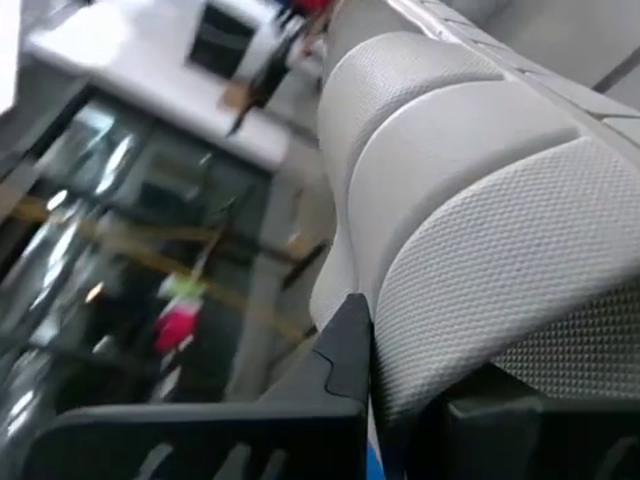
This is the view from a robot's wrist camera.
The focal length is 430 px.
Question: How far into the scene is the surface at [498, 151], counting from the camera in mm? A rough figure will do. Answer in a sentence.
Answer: The depth of the surface at [498, 151] is 80 mm.

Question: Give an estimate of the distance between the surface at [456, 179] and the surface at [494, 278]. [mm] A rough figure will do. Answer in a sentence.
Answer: The Euclidean distance from the surface at [456, 179] to the surface at [494, 278] measures 22 mm.

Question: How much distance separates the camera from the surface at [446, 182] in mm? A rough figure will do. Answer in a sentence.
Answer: The camera sees the surface at [446, 182] at a depth of 83 mm.

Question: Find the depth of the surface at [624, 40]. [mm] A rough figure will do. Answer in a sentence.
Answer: Looking through the camera, the surface at [624, 40] is about 1586 mm away.

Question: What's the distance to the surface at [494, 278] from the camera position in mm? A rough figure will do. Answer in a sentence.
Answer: The surface at [494, 278] has a depth from the camera of 69 mm.

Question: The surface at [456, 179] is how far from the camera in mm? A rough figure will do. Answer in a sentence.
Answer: The image puts the surface at [456, 179] at a depth of 82 mm.

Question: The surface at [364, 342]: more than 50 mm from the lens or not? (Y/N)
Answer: Y

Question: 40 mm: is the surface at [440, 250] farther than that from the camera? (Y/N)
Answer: Y

